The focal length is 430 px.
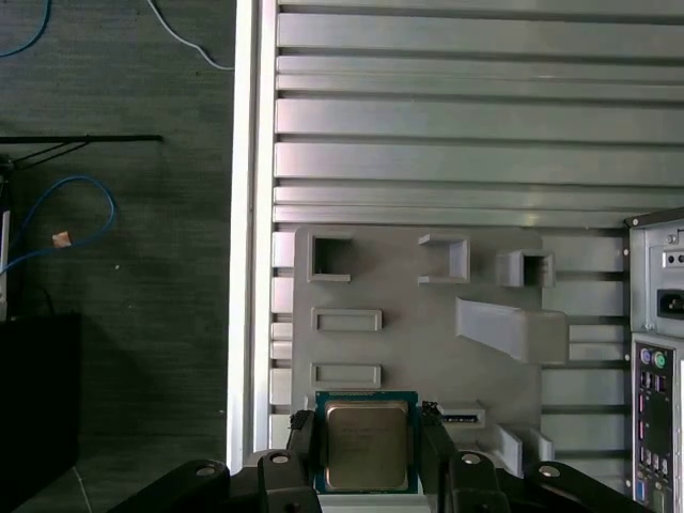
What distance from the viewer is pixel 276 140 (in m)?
0.381

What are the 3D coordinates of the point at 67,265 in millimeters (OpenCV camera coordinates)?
(-789, 9, 1214)

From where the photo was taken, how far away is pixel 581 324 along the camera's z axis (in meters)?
0.380

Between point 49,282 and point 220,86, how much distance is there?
0.754 meters

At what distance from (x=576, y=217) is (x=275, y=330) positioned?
11.42 inches

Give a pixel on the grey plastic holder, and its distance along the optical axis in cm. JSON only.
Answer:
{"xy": [428, 321], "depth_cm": 36.8}

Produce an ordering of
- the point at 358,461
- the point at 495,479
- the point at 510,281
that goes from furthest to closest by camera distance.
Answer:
1. the point at 510,281
2. the point at 358,461
3. the point at 495,479

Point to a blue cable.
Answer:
(111, 202)

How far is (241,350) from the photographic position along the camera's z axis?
1.211ft

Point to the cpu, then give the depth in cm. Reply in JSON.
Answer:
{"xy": [368, 444], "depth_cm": 14.9}

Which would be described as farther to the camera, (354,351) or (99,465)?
(99,465)

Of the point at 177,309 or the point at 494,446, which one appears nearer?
the point at 494,446

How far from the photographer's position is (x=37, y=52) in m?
1.249

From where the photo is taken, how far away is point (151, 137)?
122.8 cm

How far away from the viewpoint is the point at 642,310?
36.8 cm

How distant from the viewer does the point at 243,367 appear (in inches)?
14.52

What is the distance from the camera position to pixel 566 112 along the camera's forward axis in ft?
1.263

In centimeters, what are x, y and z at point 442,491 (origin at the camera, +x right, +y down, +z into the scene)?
(2.8, 6.2, 11.4)

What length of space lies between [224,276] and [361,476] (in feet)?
3.685

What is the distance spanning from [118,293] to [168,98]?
0.587 meters
